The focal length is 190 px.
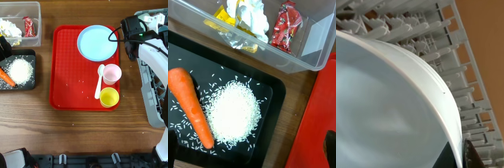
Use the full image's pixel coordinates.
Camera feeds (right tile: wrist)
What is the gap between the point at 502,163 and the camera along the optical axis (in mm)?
466

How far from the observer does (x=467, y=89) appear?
0.466m

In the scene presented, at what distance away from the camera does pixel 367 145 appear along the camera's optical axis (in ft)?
0.488

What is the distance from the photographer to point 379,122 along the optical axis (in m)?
0.144

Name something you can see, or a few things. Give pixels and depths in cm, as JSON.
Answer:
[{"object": "pale blue bowl", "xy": [359, 102], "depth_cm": 14.1}]

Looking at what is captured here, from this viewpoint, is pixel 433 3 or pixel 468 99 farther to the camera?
pixel 468 99

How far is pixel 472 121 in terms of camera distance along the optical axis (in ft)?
1.656

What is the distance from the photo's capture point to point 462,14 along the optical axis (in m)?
0.510

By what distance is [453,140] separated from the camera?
7.0 centimetres

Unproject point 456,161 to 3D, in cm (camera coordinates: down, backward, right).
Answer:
(2.7, -6.7, 1.3)

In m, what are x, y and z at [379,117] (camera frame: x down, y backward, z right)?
(0.023, -0.143, -0.027)

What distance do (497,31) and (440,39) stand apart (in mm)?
155

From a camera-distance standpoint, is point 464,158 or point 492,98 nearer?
point 464,158

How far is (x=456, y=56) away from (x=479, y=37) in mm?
93

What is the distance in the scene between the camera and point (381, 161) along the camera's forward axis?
0.488ft

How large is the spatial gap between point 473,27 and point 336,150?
17.94 inches

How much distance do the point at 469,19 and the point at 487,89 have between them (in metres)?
0.199

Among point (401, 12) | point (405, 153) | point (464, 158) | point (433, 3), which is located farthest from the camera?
point (433, 3)
